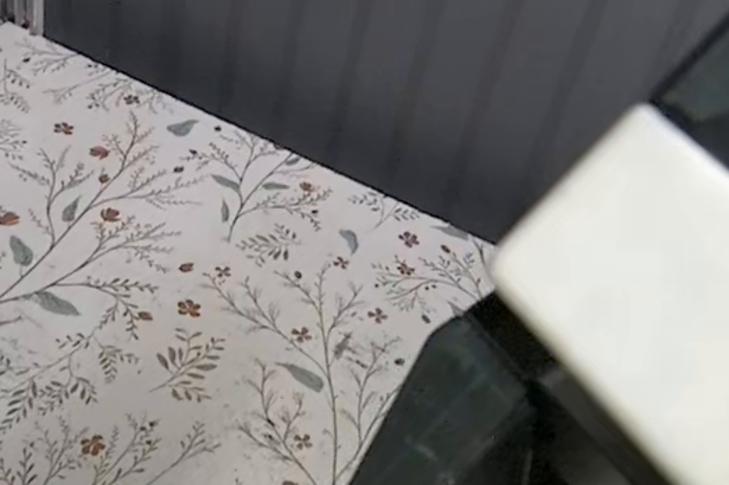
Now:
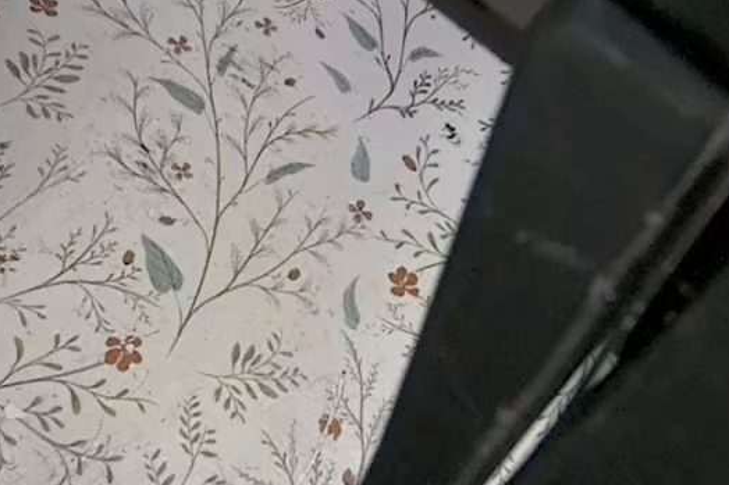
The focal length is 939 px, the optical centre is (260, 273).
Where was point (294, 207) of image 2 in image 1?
hidden
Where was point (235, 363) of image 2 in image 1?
out of view
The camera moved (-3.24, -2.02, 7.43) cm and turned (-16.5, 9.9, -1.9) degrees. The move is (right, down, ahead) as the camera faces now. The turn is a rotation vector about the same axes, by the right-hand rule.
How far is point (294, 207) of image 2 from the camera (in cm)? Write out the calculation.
Match in image 1: hidden, so can't triangulate
Depth by eye ~ 51.4 cm
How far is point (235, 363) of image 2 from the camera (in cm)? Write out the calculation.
Match in image 1: out of view, so can't triangulate
Depth by eye ~ 45.3 cm
